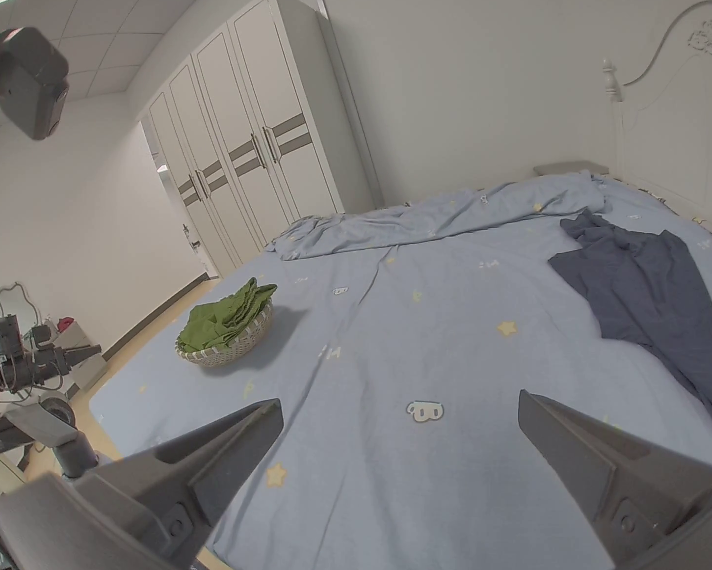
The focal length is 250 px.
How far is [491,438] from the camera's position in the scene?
0.248 metres

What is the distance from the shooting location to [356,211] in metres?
1.664

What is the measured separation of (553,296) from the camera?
1.294 feet

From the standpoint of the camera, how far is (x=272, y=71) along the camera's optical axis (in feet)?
3.914

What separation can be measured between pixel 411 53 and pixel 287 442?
6.704 feet

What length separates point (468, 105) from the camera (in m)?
1.334

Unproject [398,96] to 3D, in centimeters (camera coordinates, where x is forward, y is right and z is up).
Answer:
(147.3, 25.7, 129.2)

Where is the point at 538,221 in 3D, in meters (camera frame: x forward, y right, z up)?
(0.674, 0.582, 0.206)

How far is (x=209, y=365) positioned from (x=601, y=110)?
238.3 cm

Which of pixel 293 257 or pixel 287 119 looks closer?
pixel 293 257

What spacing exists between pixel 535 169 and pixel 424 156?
766 mm

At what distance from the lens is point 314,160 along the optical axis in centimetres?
141.8

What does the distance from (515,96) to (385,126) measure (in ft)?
3.004

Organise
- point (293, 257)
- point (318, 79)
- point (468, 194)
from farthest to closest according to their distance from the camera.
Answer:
point (318, 79), point (293, 257), point (468, 194)

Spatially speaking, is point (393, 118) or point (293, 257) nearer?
point (293, 257)

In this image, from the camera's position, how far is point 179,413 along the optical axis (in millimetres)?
471

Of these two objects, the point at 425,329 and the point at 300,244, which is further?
the point at 300,244

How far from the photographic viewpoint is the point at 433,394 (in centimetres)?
33.6

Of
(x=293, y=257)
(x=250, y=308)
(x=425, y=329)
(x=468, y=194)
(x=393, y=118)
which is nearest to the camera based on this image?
(x=425, y=329)

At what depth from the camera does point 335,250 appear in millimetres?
1011

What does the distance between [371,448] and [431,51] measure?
6.618 ft

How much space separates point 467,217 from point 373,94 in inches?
53.47

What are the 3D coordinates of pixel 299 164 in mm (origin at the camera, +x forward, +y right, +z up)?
(1467, -361, 733)
